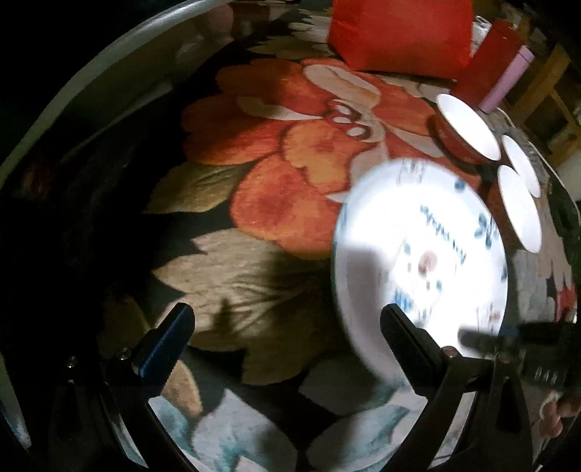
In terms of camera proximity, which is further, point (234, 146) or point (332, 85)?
point (332, 85)

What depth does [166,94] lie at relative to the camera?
0.214 m

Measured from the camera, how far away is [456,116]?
208 mm

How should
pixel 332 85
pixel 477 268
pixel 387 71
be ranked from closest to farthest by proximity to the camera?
pixel 477 268
pixel 332 85
pixel 387 71

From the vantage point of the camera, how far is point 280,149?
0.648ft

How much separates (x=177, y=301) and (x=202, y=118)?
188mm

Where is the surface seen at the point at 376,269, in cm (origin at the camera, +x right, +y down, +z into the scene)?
(6.4, 2.1, 15.6)

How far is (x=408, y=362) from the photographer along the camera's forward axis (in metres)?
0.074

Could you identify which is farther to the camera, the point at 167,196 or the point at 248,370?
the point at 167,196

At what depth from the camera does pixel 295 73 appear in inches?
9.43

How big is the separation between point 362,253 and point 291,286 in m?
0.057

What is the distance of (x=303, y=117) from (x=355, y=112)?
0.066m

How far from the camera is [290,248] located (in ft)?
0.564

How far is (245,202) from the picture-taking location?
0.180 meters

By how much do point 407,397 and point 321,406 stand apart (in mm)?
79

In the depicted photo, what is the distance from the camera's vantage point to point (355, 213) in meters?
0.150

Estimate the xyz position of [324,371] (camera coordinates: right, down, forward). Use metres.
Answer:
(0.026, 0.097, 0.146)

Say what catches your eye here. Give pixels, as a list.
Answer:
- lilac bottle (508, 84)
- red box (487, 61)
- red bag (399, 32)
